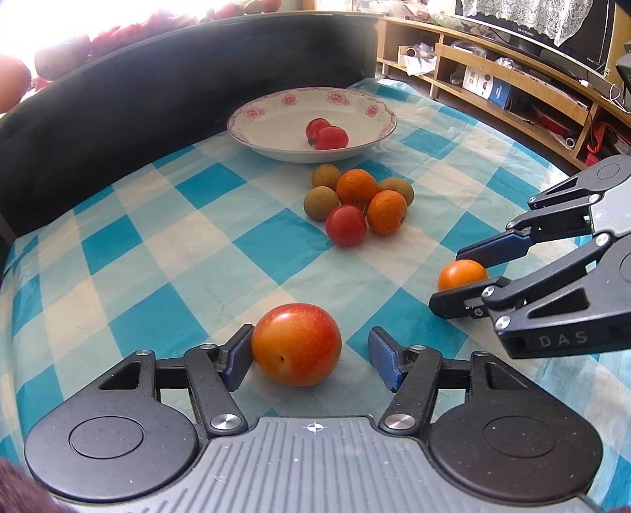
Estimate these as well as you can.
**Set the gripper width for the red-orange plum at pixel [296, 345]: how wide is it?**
0.042 meters

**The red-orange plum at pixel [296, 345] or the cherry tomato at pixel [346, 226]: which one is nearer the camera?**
the red-orange plum

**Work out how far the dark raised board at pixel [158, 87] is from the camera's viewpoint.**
0.259 meters

